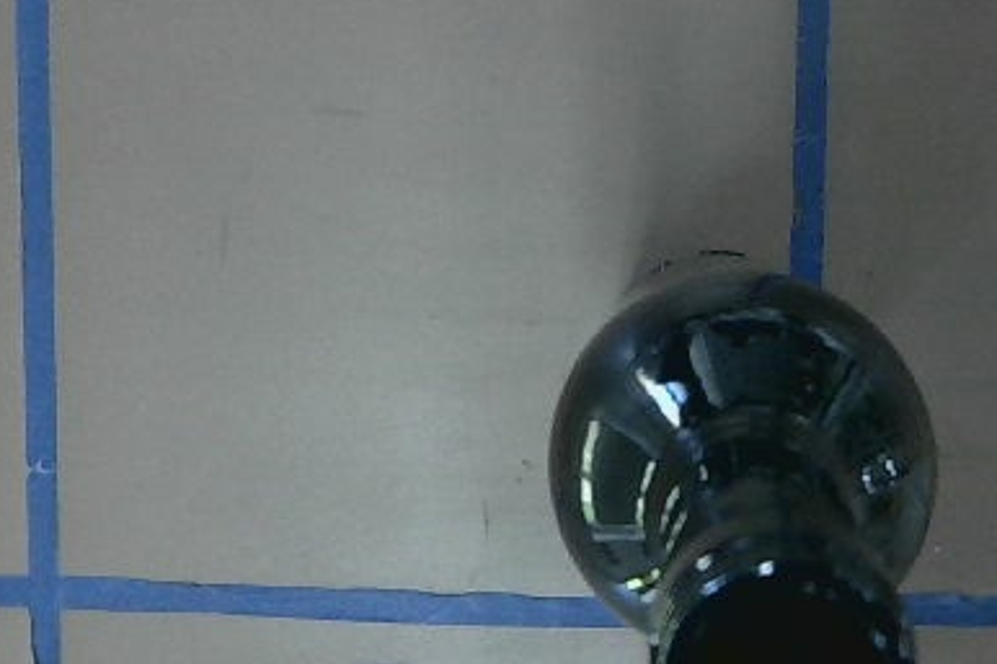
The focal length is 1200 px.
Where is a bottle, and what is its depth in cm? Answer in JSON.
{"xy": [742, 445], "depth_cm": 17.6}
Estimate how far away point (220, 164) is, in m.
0.370
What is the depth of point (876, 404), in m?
0.215
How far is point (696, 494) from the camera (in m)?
0.168
